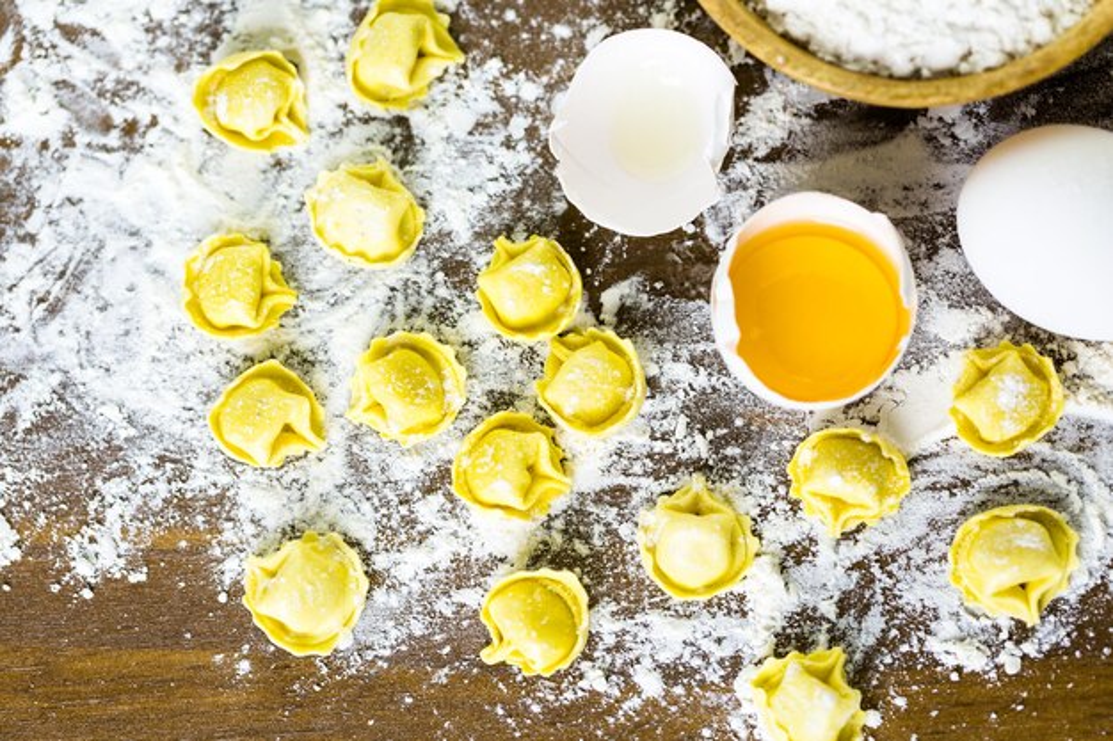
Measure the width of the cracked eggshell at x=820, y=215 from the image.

4.3 cm

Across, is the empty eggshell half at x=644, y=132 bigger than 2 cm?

yes

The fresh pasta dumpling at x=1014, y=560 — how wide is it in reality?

2.8 cm

